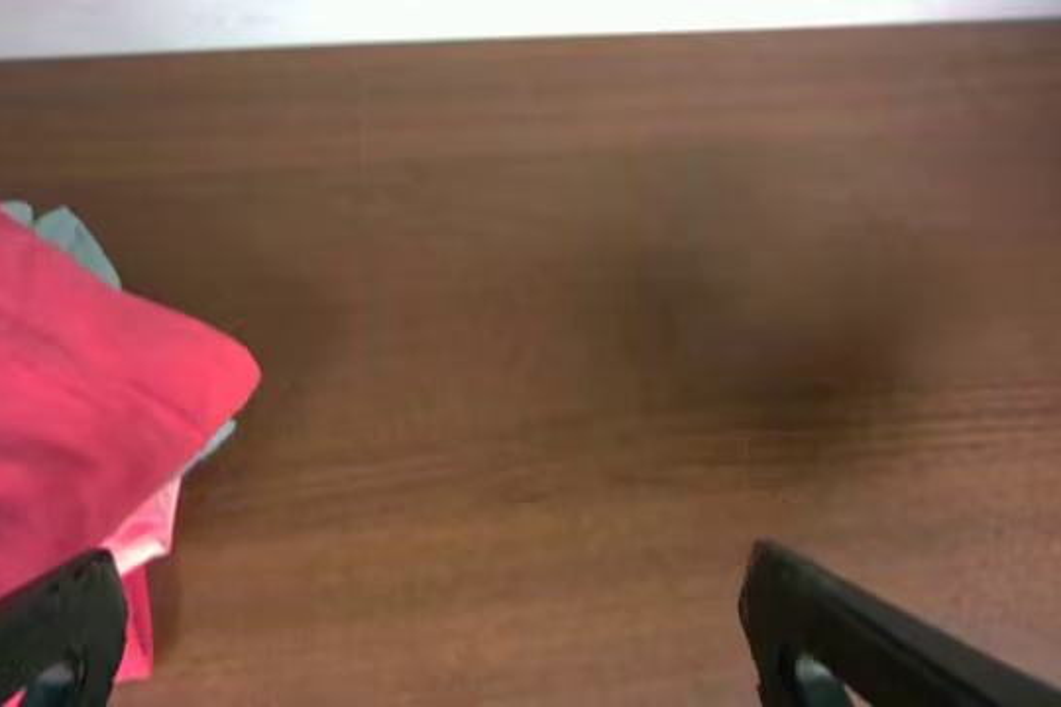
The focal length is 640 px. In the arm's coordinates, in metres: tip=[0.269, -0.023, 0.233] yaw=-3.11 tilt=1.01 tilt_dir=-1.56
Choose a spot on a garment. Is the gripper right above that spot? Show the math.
Garment: pixel (10, 421)
Spot straight below the gripper: (415, 695)
Gap right in the picture ≈ -0.159 m
Gap up in the picture ≈ 0.084 m
Picture right, in the arm's axes = (cos(yaw), sin(yaw)) = (cos(-3.11), sin(-3.11)) = (-1.000, -0.032)
Picture up, in the arm's axes = (-sin(yaw), cos(yaw)) = (0.032, -1.000)
Move = gap right × picture right + gap up × picture up = -0.159 × (-1.000, -0.032) + 0.084 × (0.032, -1.000) = (0.162, -0.079) m
Goal = tip + move = (0.269, -0.023) + (0.162, -0.079) = (0.431, -0.102) m
Distance to move = √(0.162² + (-0.079)²) = 0.180 m
Lined up (within 0.02 m)? 0.180 ≥ 0.02, so no
